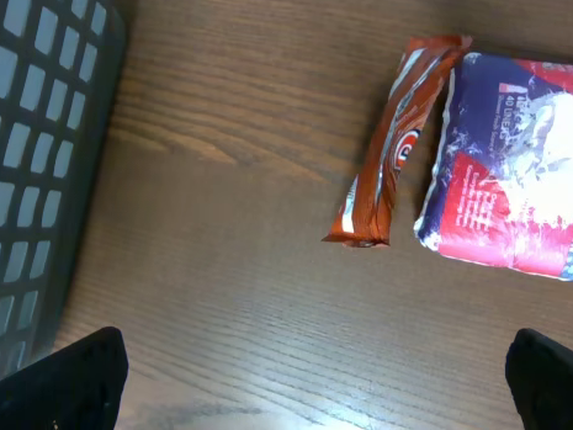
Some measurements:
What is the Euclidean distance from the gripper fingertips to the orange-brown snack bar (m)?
0.221
